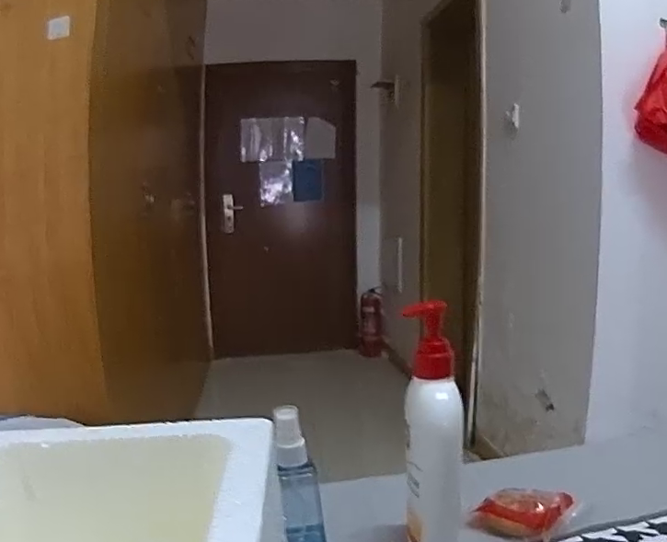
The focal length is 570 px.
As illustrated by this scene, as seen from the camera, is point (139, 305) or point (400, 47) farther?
point (400, 47)

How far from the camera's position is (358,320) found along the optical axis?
3.956 metres

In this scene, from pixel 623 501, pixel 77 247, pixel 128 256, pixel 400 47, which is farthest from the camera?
pixel 400 47

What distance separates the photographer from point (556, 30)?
1512mm

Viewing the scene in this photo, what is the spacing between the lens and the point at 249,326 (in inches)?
153.07

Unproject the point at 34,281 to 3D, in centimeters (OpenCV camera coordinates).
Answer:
(-75.0, -0.9, 128.2)

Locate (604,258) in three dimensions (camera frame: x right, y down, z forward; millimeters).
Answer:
(691, -53, 1346)

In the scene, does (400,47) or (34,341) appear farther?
(400,47)

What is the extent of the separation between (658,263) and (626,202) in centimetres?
19.9

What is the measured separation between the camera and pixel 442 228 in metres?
2.847

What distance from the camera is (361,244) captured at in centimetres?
394.3

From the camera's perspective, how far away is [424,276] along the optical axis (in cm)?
288.7

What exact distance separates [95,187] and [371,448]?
5.217 feet

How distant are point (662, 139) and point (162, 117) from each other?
1889 millimetres

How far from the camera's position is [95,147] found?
1325 mm

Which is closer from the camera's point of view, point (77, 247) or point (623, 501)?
point (623, 501)

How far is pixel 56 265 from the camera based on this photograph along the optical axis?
1.287 metres

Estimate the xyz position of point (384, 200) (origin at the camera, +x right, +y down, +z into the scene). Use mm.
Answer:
(330, -480, 3797)

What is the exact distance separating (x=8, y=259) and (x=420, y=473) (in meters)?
1.273

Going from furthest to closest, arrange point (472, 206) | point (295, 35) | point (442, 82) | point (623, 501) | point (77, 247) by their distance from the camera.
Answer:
point (295, 35) > point (442, 82) > point (472, 206) > point (77, 247) > point (623, 501)

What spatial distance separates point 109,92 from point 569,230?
4.390 ft

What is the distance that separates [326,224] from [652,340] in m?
2.723

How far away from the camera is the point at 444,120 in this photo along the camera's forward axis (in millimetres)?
2774
